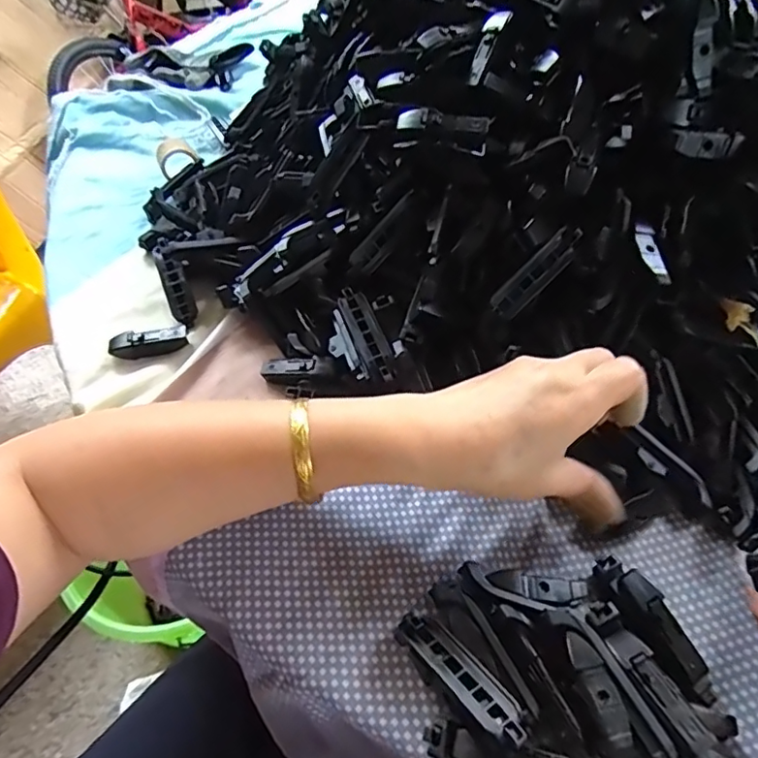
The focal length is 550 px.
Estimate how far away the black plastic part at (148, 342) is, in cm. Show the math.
Edge pixels: (108, 348), (188, 339)
Real span ≈ 5.5 cm
Span in pixels = √((188 − 108)² + (348 − 339)²) = 81 px
Distance from the camera = focal length × real span ÷ span in pixels = 550 × 5.5 ÷ 81 = 37.3 cm
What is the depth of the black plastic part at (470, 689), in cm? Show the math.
Edge pixels: (403, 617), (526, 740)
Real span ≈ 7.7 cm
Span in pixels = √((526 − 403)² + (740 − 617)²) = 174 px
Distance from the camera = focal length × real span ÷ span in pixels = 550 × 7.7 ÷ 174 = 24.3 cm
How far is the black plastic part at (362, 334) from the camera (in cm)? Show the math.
Edge pixels: (349, 287), (386, 382)
Real span ≈ 6.4 cm
Span in pixels = √((386 − 349)² + (382 − 287)²) = 102 px
Distance from the camera = focal length × real span ÷ span in pixels = 550 × 6.4 ÷ 102 = 34.5 cm
